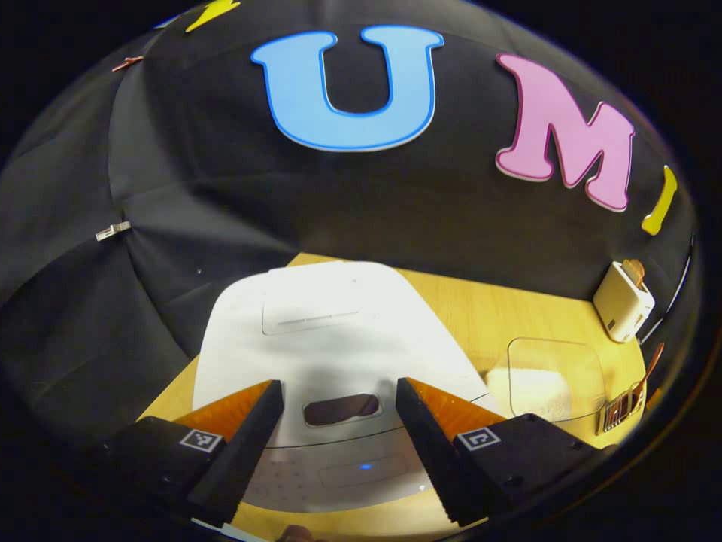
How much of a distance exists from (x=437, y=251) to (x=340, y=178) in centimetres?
27.8

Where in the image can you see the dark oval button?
(341, 408)

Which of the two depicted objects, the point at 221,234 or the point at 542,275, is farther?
the point at 221,234

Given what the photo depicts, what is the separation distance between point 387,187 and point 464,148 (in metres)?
0.167

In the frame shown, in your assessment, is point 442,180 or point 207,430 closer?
point 207,430

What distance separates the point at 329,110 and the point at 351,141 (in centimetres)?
7.8

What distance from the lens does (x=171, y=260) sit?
53.7 cm

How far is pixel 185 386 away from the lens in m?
0.286

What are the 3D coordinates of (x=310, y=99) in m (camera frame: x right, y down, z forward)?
(-0.077, -0.337, 0.310)

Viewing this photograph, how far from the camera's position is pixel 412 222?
48.1cm

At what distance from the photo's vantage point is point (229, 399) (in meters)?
0.102

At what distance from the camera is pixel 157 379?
48.4 cm

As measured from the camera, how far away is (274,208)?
0.515 meters

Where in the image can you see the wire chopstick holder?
(621, 410)

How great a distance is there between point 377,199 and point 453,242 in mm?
193

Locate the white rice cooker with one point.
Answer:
[323, 332]

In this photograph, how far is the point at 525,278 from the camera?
51.3cm

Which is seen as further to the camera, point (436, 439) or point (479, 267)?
point (479, 267)

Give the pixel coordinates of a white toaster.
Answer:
(623, 301)

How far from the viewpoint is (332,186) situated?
44.6cm

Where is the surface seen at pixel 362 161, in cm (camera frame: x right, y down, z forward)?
(0.8, -22.3, 39.3)
